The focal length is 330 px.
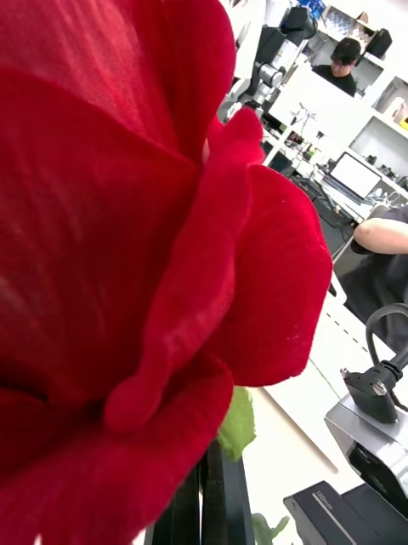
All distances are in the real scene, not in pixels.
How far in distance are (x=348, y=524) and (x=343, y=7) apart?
5901mm

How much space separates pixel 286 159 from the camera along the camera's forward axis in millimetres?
2864

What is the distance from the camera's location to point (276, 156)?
288.6cm

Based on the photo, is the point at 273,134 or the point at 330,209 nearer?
the point at 273,134

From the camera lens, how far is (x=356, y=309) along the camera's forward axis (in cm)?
123.2

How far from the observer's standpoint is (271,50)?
1748mm

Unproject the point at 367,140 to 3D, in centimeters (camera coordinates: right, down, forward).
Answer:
(235.1, -187.4, 470.3)

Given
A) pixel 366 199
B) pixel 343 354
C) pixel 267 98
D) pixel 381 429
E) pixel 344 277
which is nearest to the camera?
pixel 381 429

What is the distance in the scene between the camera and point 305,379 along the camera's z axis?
2.115 feet

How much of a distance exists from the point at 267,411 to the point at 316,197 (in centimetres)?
440.8

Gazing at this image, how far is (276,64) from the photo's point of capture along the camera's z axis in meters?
1.80

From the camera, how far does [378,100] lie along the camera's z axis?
15.048 ft

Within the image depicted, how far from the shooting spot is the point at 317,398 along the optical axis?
0.62m

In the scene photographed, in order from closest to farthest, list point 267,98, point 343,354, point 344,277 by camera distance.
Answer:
point 343,354
point 344,277
point 267,98

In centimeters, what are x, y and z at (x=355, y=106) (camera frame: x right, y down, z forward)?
(114.7, -124.0, 247.0)

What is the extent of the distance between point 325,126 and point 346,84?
1.529ft

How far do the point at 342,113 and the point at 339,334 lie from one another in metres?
2.36

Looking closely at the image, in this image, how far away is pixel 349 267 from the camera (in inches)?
52.79

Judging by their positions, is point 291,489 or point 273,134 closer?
point 291,489

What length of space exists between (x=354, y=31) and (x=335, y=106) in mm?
2934

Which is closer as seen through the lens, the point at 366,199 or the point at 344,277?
the point at 344,277

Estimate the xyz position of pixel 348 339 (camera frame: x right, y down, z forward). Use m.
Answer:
(0.317, 0.145, 0.722)

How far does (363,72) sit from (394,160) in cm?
129.1
